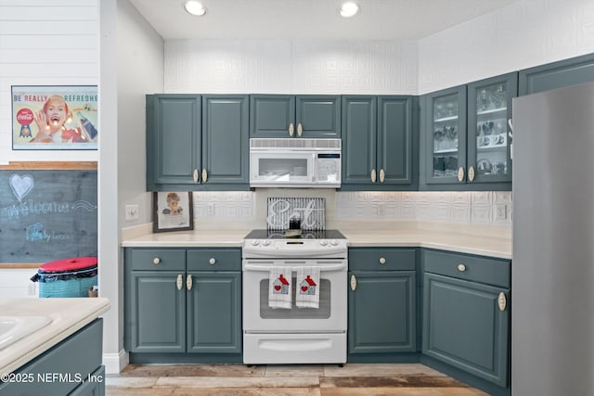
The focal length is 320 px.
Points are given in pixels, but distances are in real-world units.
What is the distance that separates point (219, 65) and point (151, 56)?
1.94ft

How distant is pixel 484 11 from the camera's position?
2.56 meters

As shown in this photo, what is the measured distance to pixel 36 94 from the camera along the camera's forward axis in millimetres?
2947

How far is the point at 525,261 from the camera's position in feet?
5.49

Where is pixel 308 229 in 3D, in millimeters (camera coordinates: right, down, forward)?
(112, 304, 3078)

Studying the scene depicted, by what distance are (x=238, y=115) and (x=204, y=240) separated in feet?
3.62

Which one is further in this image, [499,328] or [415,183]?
[415,183]

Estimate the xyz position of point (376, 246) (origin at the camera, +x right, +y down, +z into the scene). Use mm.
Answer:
(603, 367, 2430)

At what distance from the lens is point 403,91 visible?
10.1 feet

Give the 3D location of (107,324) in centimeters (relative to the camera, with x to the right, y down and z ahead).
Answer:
(-137, 91, 231)

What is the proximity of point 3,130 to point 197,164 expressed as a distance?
189cm

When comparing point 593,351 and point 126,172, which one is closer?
point 593,351

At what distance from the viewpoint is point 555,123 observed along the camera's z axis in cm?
154

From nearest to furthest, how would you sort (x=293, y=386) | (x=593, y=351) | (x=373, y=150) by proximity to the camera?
(x=593, y=351) → (x=293, y=386) → (x=373, y=150)

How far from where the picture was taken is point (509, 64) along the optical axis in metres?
2.49

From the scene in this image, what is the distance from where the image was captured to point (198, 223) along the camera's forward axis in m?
3.08

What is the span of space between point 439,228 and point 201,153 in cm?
226

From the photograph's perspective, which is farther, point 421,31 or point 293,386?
point 421,31

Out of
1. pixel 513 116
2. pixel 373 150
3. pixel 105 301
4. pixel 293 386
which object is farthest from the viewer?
pixel 373 150

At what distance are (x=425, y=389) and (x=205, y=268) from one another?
1750 millimetres

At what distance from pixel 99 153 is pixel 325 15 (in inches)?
80.5

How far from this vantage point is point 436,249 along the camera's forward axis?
234cm

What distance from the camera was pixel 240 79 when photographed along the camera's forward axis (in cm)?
307
